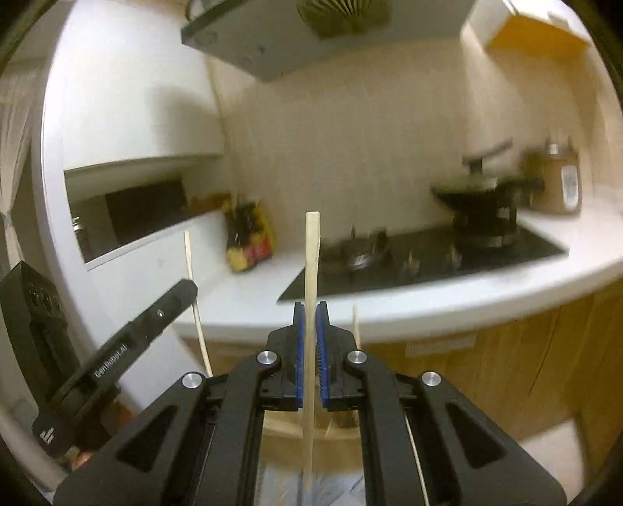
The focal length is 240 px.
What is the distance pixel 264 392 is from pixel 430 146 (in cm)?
94.0

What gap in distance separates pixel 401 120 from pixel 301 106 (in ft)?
1.31

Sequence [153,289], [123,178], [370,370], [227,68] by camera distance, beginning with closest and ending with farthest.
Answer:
[370,370], [153,289], [123,178], [227,68]

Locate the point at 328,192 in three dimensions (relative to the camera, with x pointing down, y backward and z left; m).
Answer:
(-0.245, -0.939, -0.071)

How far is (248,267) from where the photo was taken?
933 millimetres

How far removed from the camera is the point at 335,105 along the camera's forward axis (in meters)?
0.81

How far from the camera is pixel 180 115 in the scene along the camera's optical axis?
2.368ft

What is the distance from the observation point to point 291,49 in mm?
648

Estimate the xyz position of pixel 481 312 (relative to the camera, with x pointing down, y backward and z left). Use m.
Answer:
(0.101, -0.326, -0.294)

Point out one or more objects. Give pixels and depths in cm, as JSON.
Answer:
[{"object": "upright chopstick", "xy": [312, 257], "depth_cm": 13.6}]

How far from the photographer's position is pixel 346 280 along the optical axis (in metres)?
0.57

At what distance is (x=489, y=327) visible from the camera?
340 millimetres

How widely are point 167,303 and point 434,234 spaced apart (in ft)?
2.43

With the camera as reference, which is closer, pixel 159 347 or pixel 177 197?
pixel 159 347

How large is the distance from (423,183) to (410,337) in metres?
0.65

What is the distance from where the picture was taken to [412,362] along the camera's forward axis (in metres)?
0.41

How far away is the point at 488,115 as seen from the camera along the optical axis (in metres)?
0.62

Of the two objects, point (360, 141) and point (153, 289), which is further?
point (360, 141)
